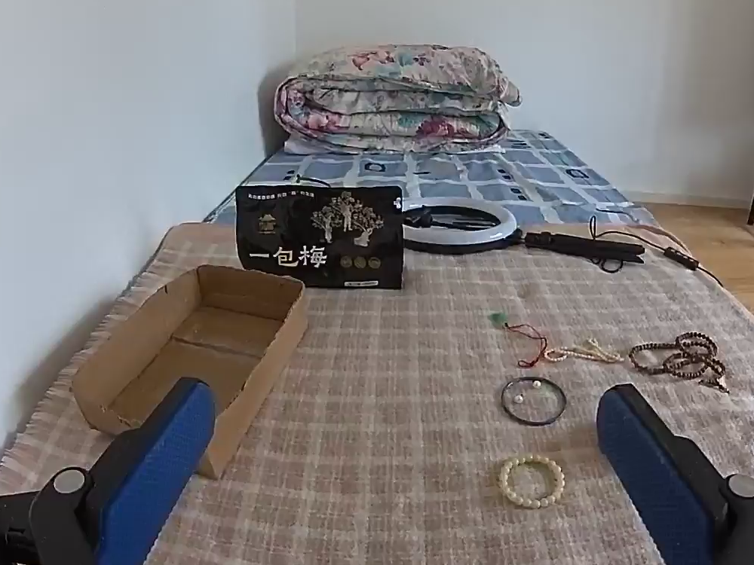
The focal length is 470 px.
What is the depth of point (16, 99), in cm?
37.1
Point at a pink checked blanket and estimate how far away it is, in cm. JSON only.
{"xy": [370, 501], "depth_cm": 34.9}
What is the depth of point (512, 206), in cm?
101.5
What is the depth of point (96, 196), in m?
0.560
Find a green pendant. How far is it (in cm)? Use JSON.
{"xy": [499, 319], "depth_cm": 59.1}
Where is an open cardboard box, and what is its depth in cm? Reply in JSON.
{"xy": [197, 361], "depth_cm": 48.9}
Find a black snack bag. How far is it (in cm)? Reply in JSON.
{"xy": [321, 237], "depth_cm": 64.3}
